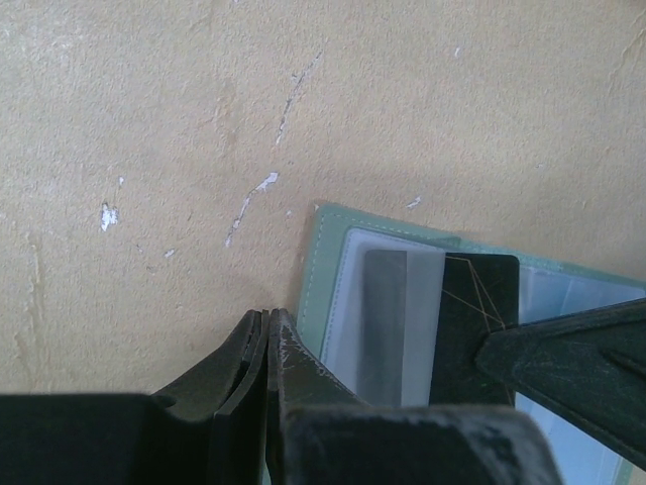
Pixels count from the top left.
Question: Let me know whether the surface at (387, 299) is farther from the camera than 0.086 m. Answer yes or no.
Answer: Yes

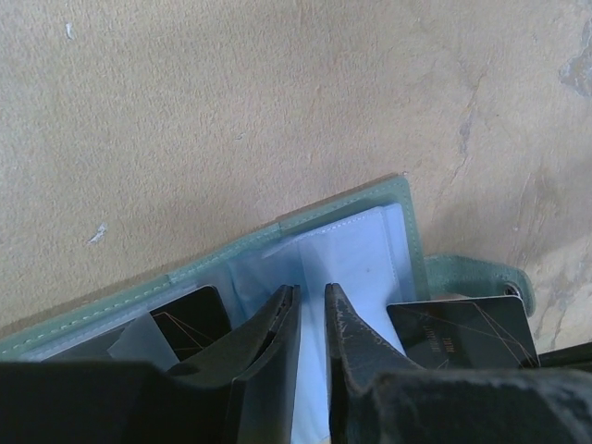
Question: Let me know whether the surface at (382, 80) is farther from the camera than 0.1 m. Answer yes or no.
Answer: Yes

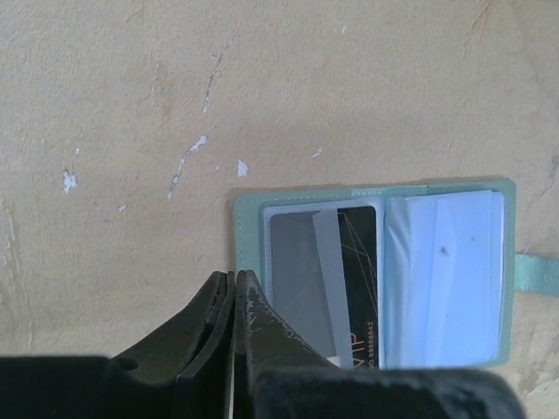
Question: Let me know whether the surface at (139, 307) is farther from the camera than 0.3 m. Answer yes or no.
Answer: No

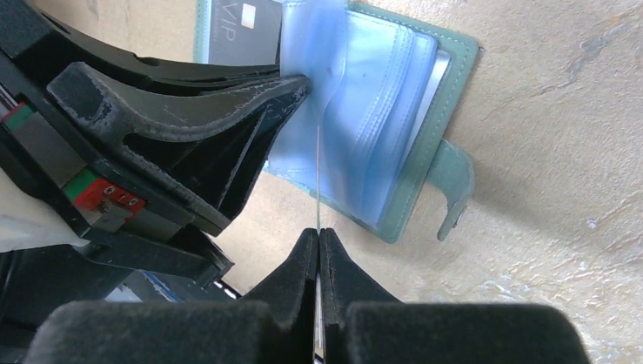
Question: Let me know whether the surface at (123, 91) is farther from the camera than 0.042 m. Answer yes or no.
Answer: Yes

